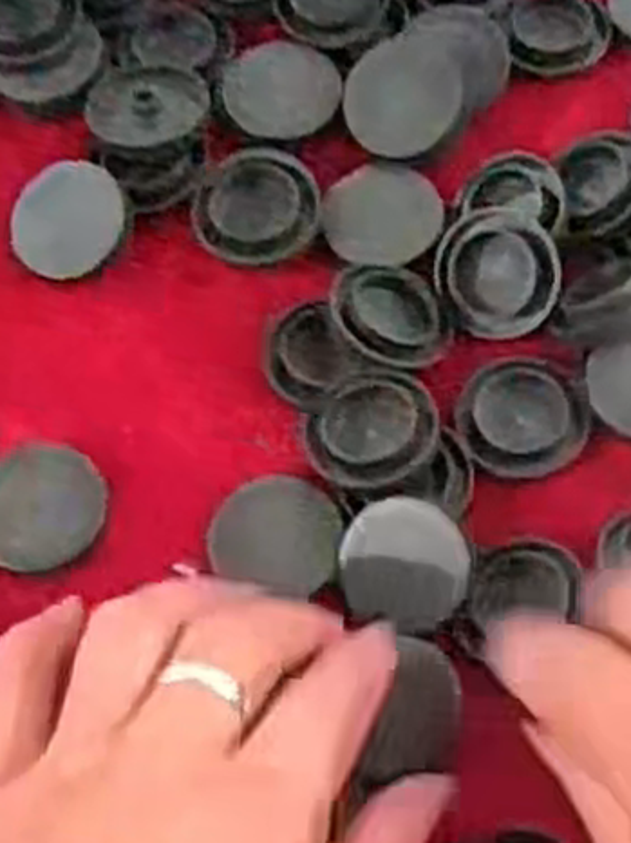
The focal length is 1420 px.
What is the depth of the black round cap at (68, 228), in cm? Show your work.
Edge pixels: (68, 160), (68, 281)
Physical size ≈ 3.2 cm
Size in pixels = 281 − 160 = 121 px
Distance = focal length × physical size ÷ size in pixels = 1420 × 3.2 ÷ 121 = 37.6 cm
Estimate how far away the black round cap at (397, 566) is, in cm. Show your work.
Edge pixels: (406, 496), (406, 634)
Physical size ≈ 3.3 cm
Size in pixels = 634 − 496 = 138 px
Distance = focal length × physical size ÷ size in pixels = 1420 × 3.3 ÷ 138 = 34.0 cm
